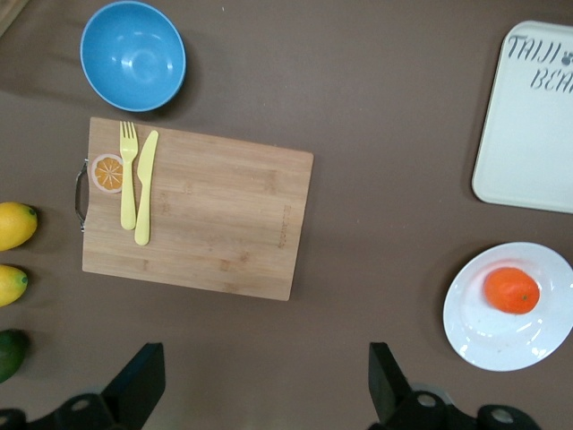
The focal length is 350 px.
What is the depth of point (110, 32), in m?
0.462
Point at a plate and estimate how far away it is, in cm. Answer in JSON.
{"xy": [474, 333], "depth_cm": 58.7}
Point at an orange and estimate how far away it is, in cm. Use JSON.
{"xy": [513, 291], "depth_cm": 52.8}
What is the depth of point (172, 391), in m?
0.598
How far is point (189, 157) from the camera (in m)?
0.514
